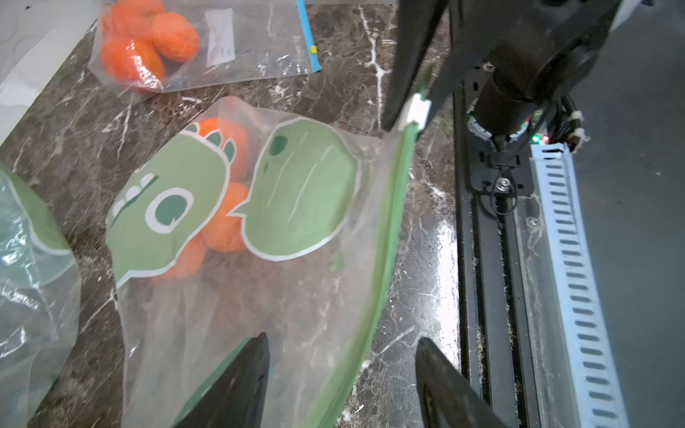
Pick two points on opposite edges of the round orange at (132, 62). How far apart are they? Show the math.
Physical span ~ 6.0 cm
Edges: (129, 82), (137, 39)
Apparent span = sqrt((137 - 129)**2 + (82 - 39)**2) = 44 px
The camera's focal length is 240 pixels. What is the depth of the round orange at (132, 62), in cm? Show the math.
Depth = focal length * physical span / apparent span = 240 * 6.0 / 44 = 32.7 cm
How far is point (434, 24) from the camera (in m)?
0.099
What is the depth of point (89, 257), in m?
0.302
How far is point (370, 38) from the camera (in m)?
0.405
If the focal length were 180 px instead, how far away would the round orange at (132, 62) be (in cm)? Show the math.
Depth = focal length * physical span / apparent span = 180 * 6.0 / 44 = 24.5 cm
